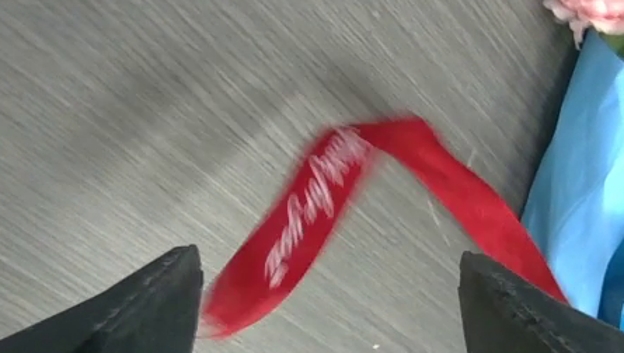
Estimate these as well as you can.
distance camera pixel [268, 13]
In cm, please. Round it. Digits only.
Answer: 27
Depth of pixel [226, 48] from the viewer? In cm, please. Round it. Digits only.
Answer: 27
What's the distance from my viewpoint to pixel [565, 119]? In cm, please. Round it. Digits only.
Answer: 32
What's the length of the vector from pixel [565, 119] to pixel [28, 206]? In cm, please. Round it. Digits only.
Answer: 27
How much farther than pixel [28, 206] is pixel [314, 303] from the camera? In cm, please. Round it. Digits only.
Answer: 7
